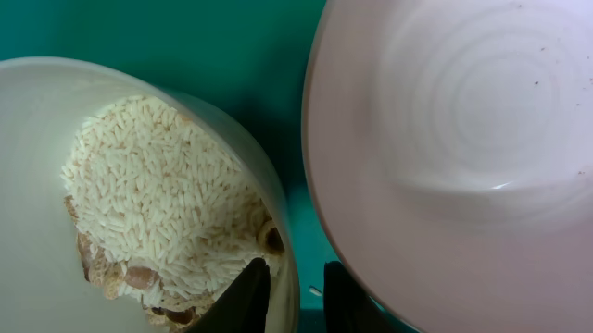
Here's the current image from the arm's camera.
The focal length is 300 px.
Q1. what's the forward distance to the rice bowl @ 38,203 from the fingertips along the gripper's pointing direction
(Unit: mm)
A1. 25 millimeters.

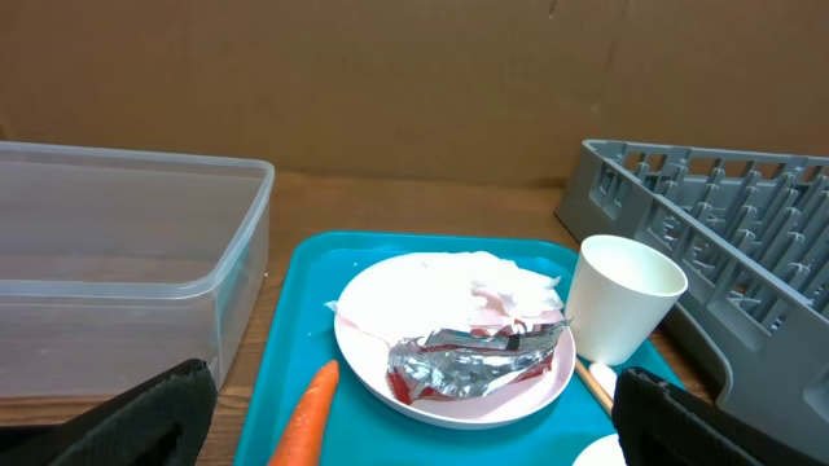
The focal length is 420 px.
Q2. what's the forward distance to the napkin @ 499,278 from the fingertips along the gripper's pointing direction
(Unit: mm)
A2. 230 millimeters.

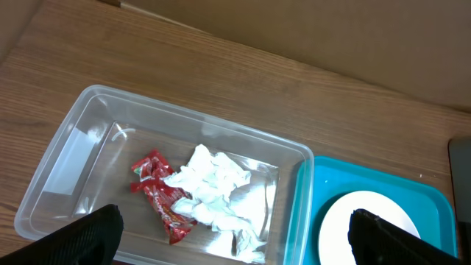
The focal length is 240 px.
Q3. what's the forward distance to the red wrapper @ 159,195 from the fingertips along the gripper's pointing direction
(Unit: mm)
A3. 190 millimeters.

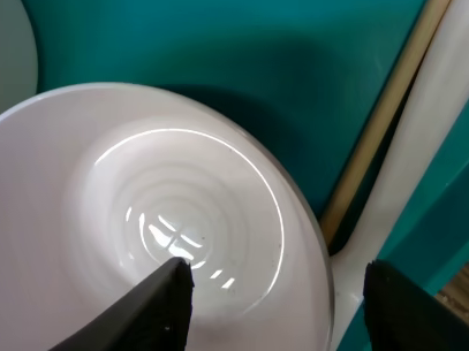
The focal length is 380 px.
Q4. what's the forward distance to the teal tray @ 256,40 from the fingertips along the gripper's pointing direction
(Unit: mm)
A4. 69 millimeters.

